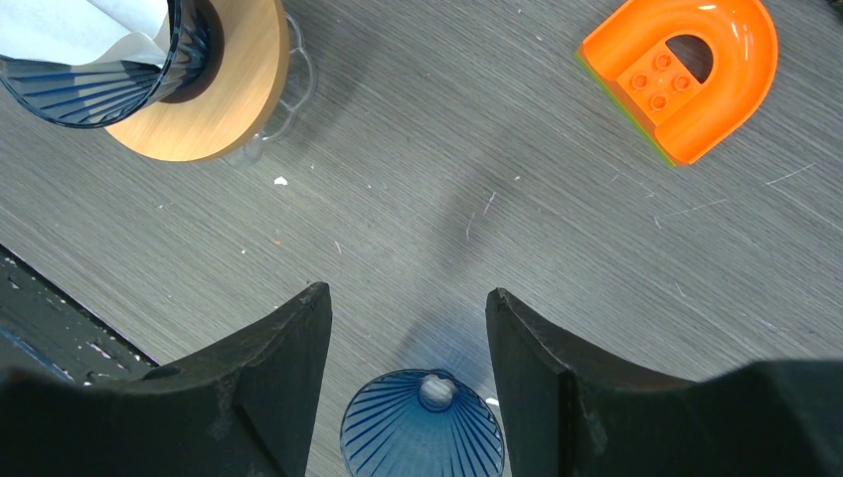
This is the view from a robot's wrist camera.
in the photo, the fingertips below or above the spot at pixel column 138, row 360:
above
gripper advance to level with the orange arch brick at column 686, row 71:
5.7 inches
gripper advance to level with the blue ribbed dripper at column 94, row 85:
3.8 inches
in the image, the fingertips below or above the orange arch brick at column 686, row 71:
below
